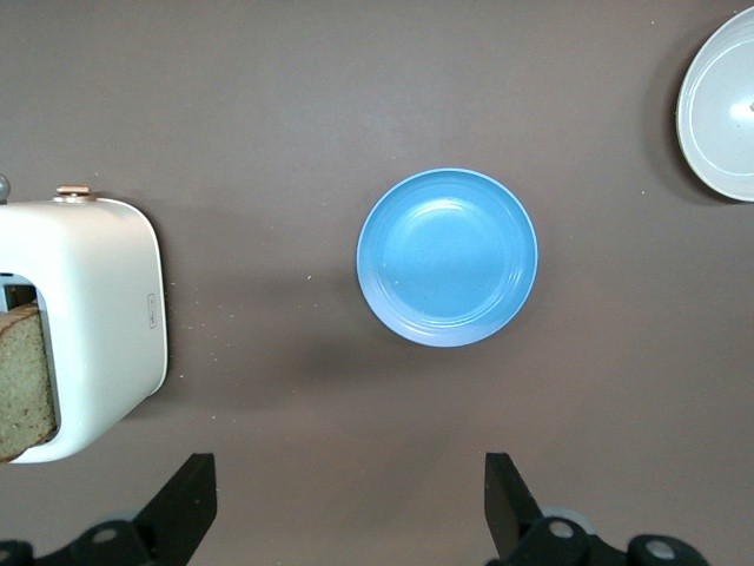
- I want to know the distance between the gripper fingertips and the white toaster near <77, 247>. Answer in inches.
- 13.2 in
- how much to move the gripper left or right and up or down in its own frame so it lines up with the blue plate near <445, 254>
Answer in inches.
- 3.3 in to the right, then 2.7 in up
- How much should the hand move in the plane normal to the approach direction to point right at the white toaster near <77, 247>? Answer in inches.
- 9.5 in to the left, then 3.0 in up
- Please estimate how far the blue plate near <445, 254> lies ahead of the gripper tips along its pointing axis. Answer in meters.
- 0.359 m
